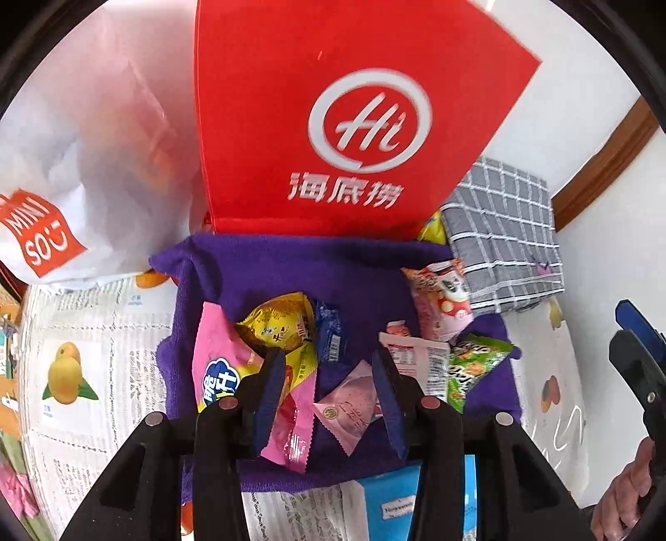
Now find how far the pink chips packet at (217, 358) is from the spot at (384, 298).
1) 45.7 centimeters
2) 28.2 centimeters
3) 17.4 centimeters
3) 17.4 centimeters
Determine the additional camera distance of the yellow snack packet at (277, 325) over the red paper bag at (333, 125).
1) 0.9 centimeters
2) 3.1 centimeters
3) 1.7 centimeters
2) 3.1 centimeters
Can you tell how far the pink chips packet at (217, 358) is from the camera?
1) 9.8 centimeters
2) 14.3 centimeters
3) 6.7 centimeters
2) 14.3 centimeters
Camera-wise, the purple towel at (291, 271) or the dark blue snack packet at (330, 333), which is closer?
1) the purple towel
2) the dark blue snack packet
2) the dark blue snack packet
